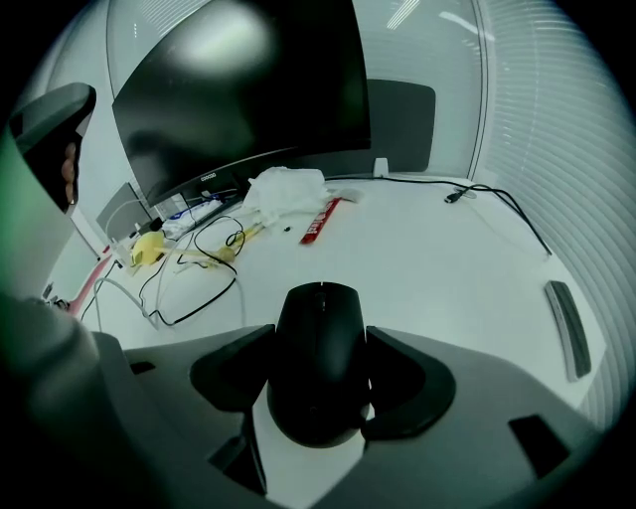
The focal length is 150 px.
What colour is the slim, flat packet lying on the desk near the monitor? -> It is mostly red.
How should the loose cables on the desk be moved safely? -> Lift them gently and untangle any loops first, without pulling hard on the ends.
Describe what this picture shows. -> A gripper holds a computer mouse between its jaws above a desk with a monitor, tangled cables, a crumpled white item and a slim packet.
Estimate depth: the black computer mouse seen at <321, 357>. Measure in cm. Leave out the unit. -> 8.3
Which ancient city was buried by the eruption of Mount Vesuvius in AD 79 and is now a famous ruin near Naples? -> The city was Pompeii.
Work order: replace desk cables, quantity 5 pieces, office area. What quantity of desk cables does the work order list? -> The work order lists 5 pieces.
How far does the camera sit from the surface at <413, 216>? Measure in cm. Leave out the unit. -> 23.7
